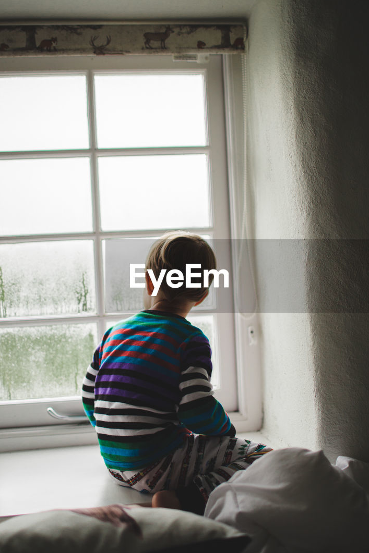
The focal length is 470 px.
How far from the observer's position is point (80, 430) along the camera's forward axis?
1.57 metres

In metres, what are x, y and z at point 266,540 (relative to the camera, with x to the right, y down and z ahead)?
(0.15, 0.49, 0.87)

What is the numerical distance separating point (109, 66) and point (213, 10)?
0.39m

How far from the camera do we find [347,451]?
124cm

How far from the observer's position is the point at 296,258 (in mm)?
1336

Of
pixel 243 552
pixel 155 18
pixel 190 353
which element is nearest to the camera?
pixel 243 552

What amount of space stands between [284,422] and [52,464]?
0.73 metres

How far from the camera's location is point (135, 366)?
1161 mm

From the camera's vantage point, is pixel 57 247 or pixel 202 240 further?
pixel 57 247

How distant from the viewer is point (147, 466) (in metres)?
1.15

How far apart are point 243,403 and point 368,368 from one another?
530 millimetres

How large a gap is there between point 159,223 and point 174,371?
0.65 m

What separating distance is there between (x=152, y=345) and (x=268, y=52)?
96 cm

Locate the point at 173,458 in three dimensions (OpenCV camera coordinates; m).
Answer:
(-0.03, 0.45, 1.16)

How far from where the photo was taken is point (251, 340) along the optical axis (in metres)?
1.63

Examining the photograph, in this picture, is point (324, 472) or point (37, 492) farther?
point (37, 492)

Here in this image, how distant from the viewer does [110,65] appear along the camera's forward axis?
5.29 ft

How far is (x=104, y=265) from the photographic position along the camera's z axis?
1.61 metres

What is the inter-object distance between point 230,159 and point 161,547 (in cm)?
124

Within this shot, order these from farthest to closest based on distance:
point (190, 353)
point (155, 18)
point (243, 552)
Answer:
1. point (155, 18)
2. point (190, 353)
3. point (243, 552)

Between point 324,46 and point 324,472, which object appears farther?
point 324,46

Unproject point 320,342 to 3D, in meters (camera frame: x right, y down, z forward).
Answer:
(0.37, 0.18, 1.28)

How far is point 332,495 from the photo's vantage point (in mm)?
916
